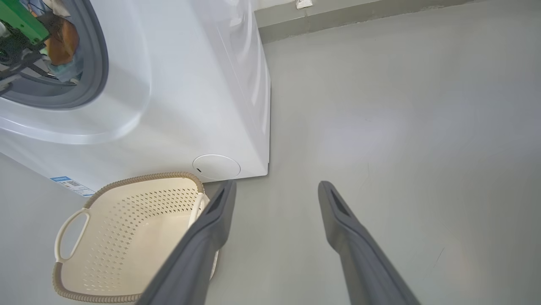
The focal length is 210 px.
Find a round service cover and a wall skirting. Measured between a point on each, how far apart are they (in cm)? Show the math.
Round service cover: at (216, 166), depth ≈ 47.6 cm
Wall skirting: at (338, 17), depth ≈ 87.1 cm
Offset across the image ≈ 72.8 cm
Depth offset = 87.1 − 47.6 = 39.5 cm
Distance = √(offset across the image² + depth offset²) = √(72.8² + 39.5²) = 82.8 cm
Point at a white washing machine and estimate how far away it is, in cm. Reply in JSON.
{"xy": [190, 85], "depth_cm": 30.4}
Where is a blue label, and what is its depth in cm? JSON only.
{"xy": [69, 184], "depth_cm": 54.5}
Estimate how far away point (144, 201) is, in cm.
48.2
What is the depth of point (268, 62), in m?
0.858
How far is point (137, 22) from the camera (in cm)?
24.1
